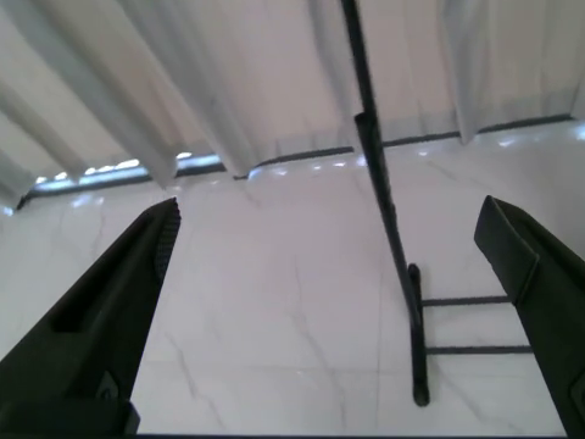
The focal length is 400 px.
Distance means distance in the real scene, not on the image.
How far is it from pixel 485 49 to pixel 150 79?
119.7 centimetres

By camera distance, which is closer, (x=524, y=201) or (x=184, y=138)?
(x=524, y=201)

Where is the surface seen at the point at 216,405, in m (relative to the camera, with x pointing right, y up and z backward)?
(-0.225, -0.550, -1.169)

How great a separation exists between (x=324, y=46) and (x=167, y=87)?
24.90 inches

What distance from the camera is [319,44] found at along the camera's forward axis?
131.3cm

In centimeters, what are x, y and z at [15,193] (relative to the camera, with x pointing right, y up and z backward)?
(-149.0, 14.2, -212.8)

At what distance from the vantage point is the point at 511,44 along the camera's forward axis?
1.266m

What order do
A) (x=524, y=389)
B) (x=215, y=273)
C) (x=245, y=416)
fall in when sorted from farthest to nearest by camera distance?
(x=215, y=273)
(x=245, y=416)
(x=524, y=389)

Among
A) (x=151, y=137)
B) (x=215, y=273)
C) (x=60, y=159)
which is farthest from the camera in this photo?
(x=60, y=159)

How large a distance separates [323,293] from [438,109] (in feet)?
2.672

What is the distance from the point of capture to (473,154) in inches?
56.86

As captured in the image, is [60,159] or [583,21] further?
[60,159]

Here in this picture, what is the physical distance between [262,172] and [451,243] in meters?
0.860

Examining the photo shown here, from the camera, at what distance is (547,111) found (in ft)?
4.533

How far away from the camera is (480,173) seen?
1.379 meters

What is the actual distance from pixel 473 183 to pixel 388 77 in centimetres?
48.0

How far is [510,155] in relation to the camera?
138.6 centimetres

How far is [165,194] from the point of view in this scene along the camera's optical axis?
1.828 m

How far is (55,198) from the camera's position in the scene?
2.123 metres

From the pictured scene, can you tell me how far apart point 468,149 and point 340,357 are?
2.964 feet

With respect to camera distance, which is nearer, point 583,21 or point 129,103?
point 583,21

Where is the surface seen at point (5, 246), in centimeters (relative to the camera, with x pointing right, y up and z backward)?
(-145.9, -13.9, -201.3)

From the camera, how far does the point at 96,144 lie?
1.912 m
